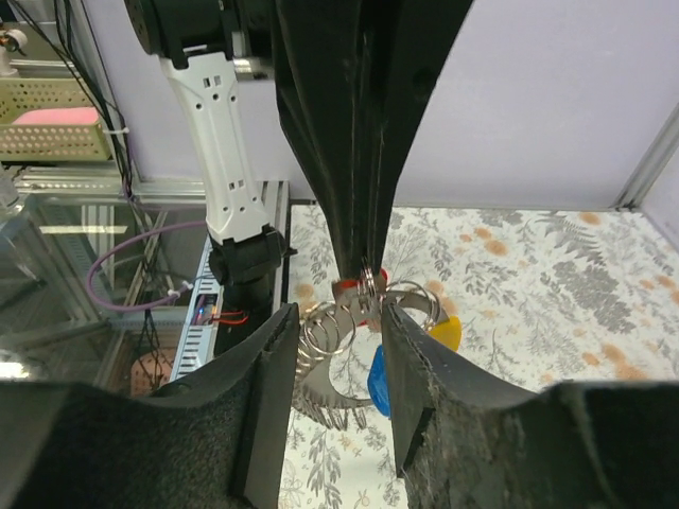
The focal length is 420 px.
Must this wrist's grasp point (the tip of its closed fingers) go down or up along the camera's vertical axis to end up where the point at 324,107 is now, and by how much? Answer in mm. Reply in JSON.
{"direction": "up", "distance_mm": 63}

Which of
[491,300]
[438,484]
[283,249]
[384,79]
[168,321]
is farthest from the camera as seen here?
[491,300]

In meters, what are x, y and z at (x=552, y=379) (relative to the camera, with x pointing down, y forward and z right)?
(0.158, 0.545, 0.276)

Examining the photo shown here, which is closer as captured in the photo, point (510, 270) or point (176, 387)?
point (176, 387)

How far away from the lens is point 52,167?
0.813m

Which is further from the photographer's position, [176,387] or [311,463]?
[311,463]

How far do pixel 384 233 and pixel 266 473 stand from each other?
0.307ft

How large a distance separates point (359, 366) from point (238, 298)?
7.25 inches

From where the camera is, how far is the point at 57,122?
787 millimetres

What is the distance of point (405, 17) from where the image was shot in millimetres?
105

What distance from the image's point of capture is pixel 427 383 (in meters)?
0.078

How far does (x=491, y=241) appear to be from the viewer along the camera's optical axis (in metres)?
0.737

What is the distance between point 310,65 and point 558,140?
814mm

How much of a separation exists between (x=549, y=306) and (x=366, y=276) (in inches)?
22.25

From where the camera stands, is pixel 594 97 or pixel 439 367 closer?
pixel 439 367

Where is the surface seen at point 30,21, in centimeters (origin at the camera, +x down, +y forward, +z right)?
(-33.5, 57.9, -44.0)

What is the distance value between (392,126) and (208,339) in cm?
48.8

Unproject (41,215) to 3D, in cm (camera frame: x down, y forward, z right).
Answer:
(-7.6, 71.8, -52.7)

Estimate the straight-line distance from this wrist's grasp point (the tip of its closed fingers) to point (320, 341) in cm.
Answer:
3.8

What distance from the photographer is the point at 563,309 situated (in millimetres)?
634

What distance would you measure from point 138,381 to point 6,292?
27.1 centimetres

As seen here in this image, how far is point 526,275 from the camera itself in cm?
68.2

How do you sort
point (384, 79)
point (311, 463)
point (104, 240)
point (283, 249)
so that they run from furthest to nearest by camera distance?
point (104, 240), point (283, 249), point (311, 463), point (384, 79)

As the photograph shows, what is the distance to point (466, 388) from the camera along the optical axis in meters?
0.074

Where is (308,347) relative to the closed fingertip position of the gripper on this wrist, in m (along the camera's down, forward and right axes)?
(0.020, 0.035, -0.015)

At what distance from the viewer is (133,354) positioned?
0.532 metres

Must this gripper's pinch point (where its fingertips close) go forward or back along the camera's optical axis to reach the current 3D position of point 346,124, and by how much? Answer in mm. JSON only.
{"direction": "back", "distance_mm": 22}
